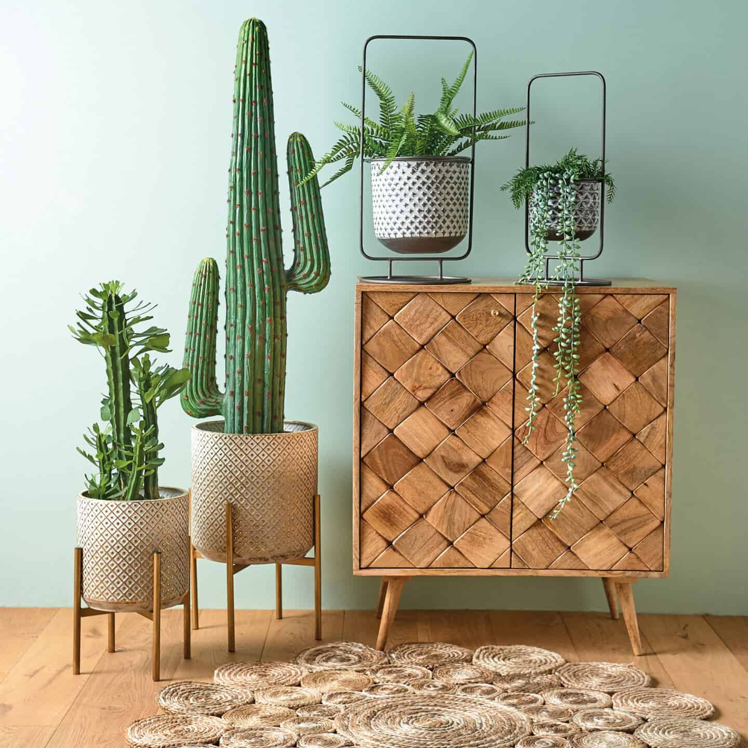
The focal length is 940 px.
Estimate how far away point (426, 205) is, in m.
2.129
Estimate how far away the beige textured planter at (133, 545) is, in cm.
205.1
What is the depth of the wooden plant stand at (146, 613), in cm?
206.4
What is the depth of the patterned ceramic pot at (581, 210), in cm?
214.5
